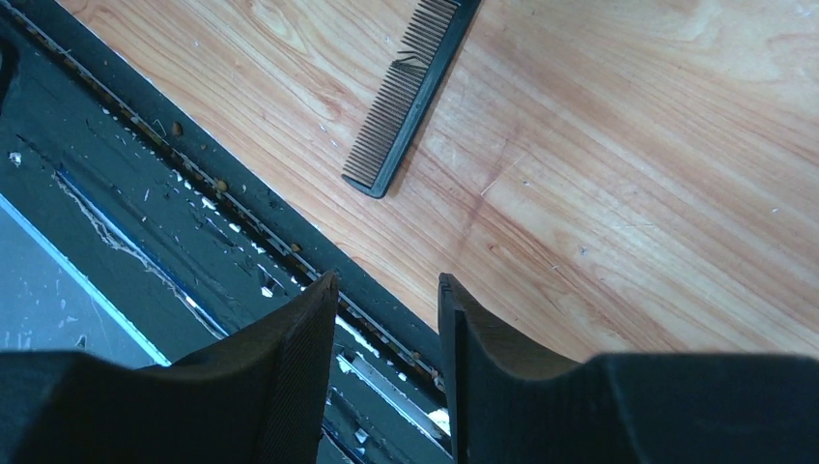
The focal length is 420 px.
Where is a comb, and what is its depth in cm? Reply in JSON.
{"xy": [441, 18], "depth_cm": 18.2}
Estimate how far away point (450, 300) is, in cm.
11.2
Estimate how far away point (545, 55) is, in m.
0.17
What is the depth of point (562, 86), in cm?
17.0
